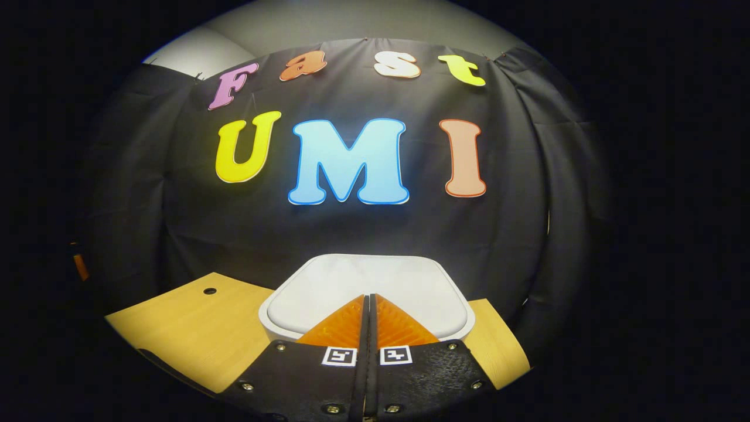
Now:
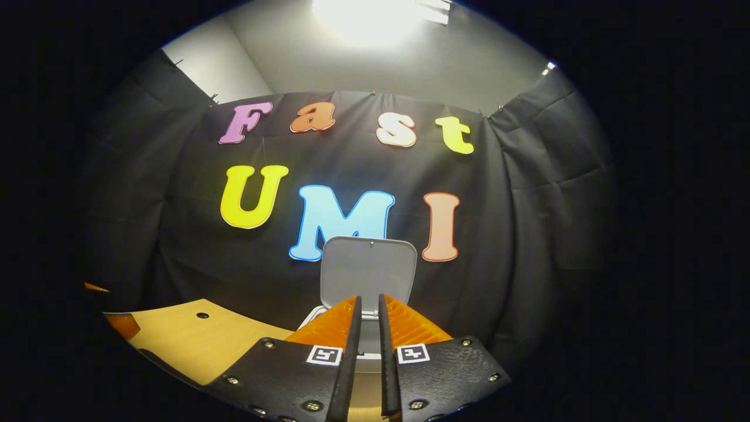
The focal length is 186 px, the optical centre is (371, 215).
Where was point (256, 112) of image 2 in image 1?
[243, 74]
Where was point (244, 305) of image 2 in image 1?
[250, 270]
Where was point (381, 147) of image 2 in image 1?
[382, 80]
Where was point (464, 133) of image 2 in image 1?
[471, 69]
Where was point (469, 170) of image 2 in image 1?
[485, 102]
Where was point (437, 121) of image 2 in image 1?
[440, 57]
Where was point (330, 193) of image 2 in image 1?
[329, 126]
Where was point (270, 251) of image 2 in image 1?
[269, 202]
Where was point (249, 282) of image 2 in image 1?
[251, 242]
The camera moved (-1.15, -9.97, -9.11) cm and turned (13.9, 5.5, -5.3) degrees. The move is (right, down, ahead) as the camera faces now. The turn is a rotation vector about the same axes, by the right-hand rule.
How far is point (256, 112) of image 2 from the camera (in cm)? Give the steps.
Match in image 1: (243, 74)
Lens distortion: too large to triangulate
Depth by eye ≈ 66.4 cm
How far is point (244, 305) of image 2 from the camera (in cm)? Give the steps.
Match in image 1: (250, 270)
Lens distortion: too large to triangulate
Depth by eye ≈ 52.3 cm
